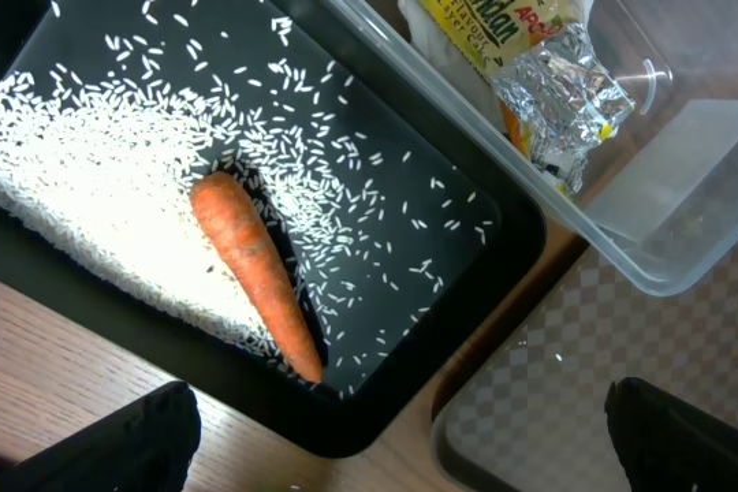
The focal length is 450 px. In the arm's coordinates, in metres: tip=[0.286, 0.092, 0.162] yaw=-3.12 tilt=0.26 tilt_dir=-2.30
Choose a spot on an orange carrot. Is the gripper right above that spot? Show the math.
Orange carrot: at (224, 211)
Spot straight below the gripper: (345, 227)
Error right in the picture ≈ -0.061 m
Error up in the picture ≈ 0.016 m
Picture right, in the arm's axes = (cos(yaw), sin(yaw)) = (cos(-3.12), sin(-3.12)) = (-1.000, -0.022)
Picture up, in the arm's axes = (-sin(yaw), cos(yaw)) = (0.022, -1.000)
Move = error right · picture right + error up · picture up = -0.061 · (-1.000, -0.022) + 0.016 · (0.022, -1.000) = (0.061, -0.015) m
Goal = tip + move = (0.286, 0.092) + (0.061, -0.015) = (0.347, 0.077) m
Length of the move = √(0.061² + (-0.015)²) = 0.063 m
Lined up (within 0.02 m)? 0.063 ≥ 0.02, so no
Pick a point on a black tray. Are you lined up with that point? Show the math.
Black tray: at (334, 425)
Spot straight below the gripper: (345, 227)
Error right in the picture ≈ -0.011 m
Error up in the picture ≈ -0.128 m
Picture right, in the arm's axes = (cos(yaw), sin(yaw)) = (cos(-3.12), sin(-3.12)) = (-1.000, -0.022)
Picture up, in the arm's axes = (-sin(yaw), cos(yaw)) = (0.022, -1.000)
Move = error right · picture right + error up · picture up = -0.011 · (-1.000, -0.022) + (-0.128) · (0.022, -1.000) = (0.008, 0.128) m
Goal = tip + move = (0.286, 0.092) + (0.008, 0.128) = (0.294, 0.220) m
Length of the move = √(0.008² + 0.128²) = 0.128 m
Lined up (within 0.02 m)? 0.128 ≥ 0.02, so no
